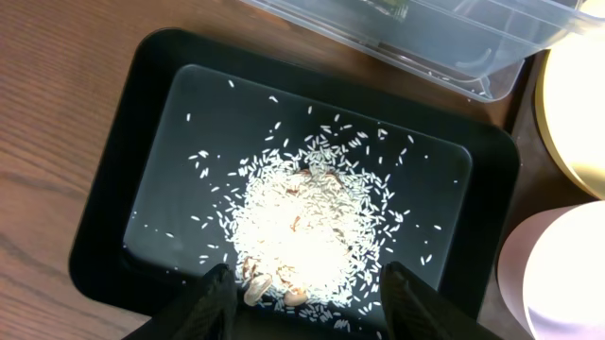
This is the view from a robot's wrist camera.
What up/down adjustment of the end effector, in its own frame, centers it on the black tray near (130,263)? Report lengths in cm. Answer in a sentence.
The gripper's vertical error to the black tray near (130,263), expressed in its own frame, is 9.5cm down.
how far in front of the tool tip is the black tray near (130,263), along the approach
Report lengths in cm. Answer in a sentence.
Ignoring sideways offset, the black tray near (130,263) is ahead of the fingertips along the gripper's axis by 10.7cm.
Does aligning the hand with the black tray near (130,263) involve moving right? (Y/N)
N
